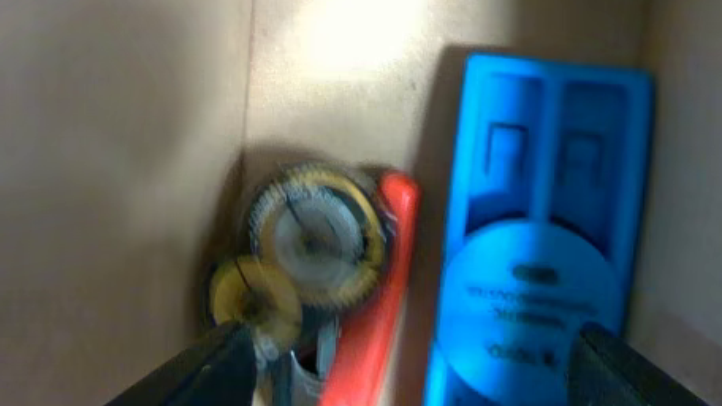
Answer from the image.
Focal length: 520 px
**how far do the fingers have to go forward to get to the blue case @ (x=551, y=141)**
63 mm

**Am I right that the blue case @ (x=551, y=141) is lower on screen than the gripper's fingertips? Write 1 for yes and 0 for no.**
0

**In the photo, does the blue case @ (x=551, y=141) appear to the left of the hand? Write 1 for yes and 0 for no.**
0

